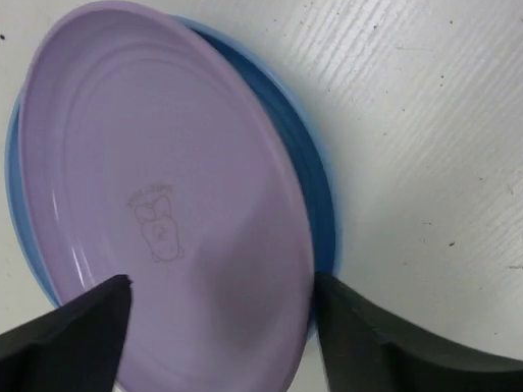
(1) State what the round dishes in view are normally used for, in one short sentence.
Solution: They are normally used for holding and serving food.
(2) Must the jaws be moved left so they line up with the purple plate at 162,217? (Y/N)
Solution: Y
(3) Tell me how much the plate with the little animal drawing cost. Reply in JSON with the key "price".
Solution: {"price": "can't tell from the photo"}
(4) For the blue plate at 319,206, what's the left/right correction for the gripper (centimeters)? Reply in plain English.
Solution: Close to 4.0cm right.
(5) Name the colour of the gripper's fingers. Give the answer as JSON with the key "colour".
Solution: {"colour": "black"}
